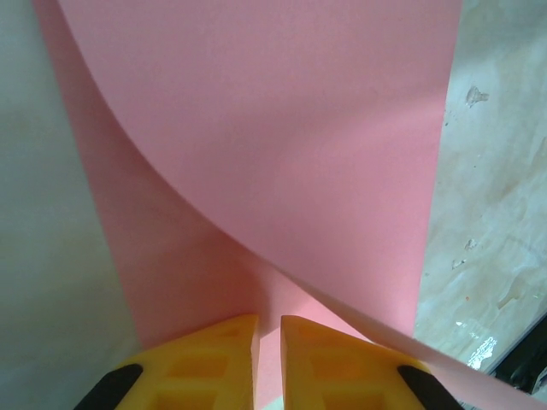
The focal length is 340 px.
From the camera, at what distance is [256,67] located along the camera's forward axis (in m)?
0.066

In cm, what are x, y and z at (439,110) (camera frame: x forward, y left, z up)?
(10.3, -5.3, 3.0)

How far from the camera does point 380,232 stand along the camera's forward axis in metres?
0.109

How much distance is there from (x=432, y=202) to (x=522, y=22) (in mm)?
66

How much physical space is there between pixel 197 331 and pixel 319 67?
66mm

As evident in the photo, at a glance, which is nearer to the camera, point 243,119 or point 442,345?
point 243,119

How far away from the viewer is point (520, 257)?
198 mm

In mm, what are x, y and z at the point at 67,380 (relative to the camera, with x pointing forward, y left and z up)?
(70, 42, -36)

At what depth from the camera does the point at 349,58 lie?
0.253 ft

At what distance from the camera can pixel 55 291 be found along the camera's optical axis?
0.203ft

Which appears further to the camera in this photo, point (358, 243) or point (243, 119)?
point (358, 243)

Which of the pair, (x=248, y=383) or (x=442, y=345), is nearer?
(x=248, y=383)

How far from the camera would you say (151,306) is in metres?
0.074

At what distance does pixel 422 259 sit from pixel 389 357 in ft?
0.250

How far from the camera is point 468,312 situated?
184mm

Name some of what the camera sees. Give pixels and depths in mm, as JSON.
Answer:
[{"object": "table", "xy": [496, 171], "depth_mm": 140}]

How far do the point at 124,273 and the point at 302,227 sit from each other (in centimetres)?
4.4

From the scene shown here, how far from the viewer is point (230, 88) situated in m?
0.065
